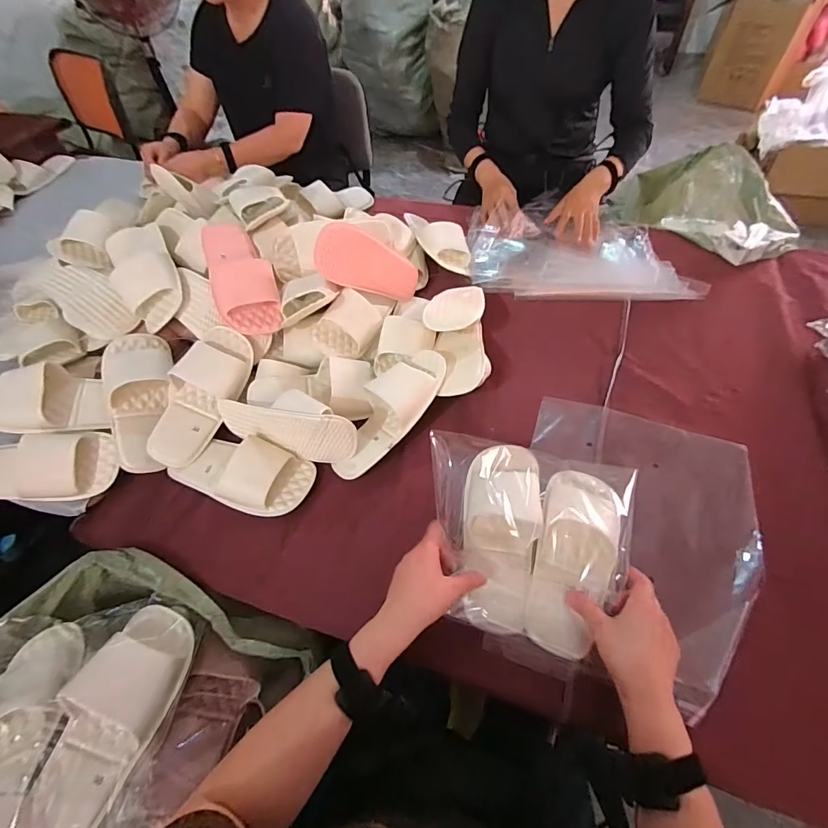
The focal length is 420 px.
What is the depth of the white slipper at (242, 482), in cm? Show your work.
Opposite edges: (168, 474), (316, 470)
Real size across the line of sight ≈ 21.7 cm
Apparent size = sqrt((316 - 168)^2 + (474 - 470)^2) = 148 px
Depth = focal length * real size / apparent size = 420 * 21.7 / 148 = 61.6 cm
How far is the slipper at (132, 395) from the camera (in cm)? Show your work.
Opposite edges: (139, 333), (128, 472)
Real size across the line of sight ≈ 22.5 cm
Apparent size = sqrt((139 - 128)^2 + (472 - 333)^2) = 139 px
Depth = focal length * real size / apparent size = 420 * 22.5 / 139 = 68.0 cm
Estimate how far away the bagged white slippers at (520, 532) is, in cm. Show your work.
Opposite edges: (552, 456), (552, 655)
Real size across the line of sight ≈ 25.9 cm
Apparent size = 655 - 456 = 199 px
Depth = focal length * real size / apparent size = 420 * 25.9 / 199 = 54.7 cm
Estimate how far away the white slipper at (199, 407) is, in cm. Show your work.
Opposite edges: (239, 334), (154, 460)
Real size across the line of sight ≈ 24.6 cm
Apparent size = sqrt((239 - 154)^2 + (460 - 334)^2) = 152 px
Depth = focal length * real size / apparent size = 420 * 24.6 / 152 = 68.0 cm
